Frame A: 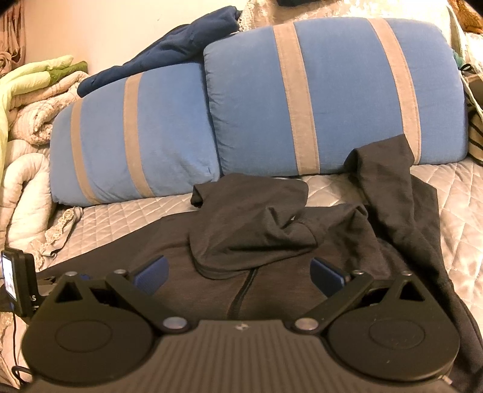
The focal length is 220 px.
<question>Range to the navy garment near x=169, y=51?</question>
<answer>around 0.416 m</answer>
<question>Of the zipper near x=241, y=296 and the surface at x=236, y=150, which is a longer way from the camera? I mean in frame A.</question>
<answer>the surface at x=236, y=150</answer>
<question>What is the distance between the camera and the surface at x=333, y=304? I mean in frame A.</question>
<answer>around 0.064 m</answer>
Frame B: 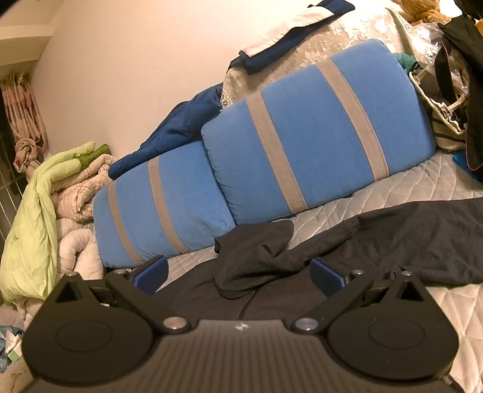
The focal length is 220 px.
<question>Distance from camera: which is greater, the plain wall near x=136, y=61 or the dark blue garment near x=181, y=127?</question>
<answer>the plain wall</answer>
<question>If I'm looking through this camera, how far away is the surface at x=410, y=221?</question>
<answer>around 0.276 m</answer>
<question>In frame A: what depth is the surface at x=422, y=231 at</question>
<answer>around 0.208 m</answer>
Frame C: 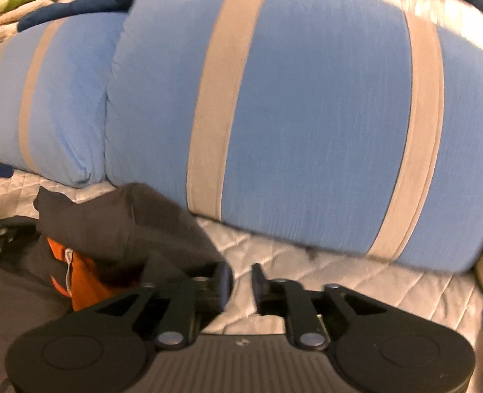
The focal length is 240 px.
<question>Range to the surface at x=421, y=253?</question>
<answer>around 0.217 m</answer>
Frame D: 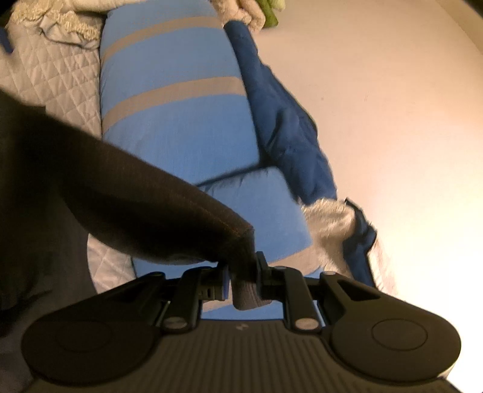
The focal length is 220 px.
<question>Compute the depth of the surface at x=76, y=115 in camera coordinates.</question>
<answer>around 0.334 m</answer>
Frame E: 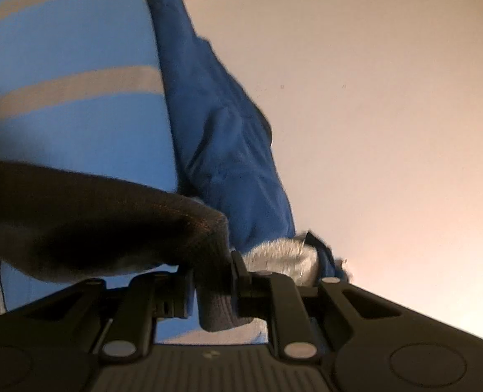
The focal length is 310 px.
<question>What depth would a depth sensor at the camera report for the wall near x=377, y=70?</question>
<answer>around 0.728 m</answer>
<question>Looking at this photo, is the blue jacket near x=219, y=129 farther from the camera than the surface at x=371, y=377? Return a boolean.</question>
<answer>true</answer>
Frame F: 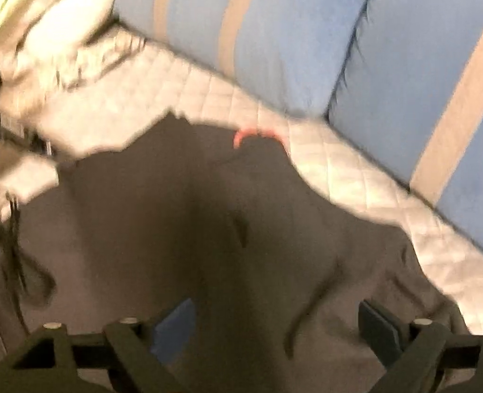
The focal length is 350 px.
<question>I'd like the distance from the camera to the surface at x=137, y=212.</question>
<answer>around 0.351 m</answer>
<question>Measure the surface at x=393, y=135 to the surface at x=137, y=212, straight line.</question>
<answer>around 0.317 m</answer>
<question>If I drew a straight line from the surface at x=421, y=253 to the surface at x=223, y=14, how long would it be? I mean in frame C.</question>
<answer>around 0.338 m</answer>
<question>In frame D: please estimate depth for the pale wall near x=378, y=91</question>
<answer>around 0.629 m</answer>
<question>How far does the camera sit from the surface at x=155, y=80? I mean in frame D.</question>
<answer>around 0.373 m</answer>
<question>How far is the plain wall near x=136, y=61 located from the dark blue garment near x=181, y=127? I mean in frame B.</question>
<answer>around 0.590 m</answer>
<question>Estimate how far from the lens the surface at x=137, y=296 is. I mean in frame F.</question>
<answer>around 0.292 m</answer>
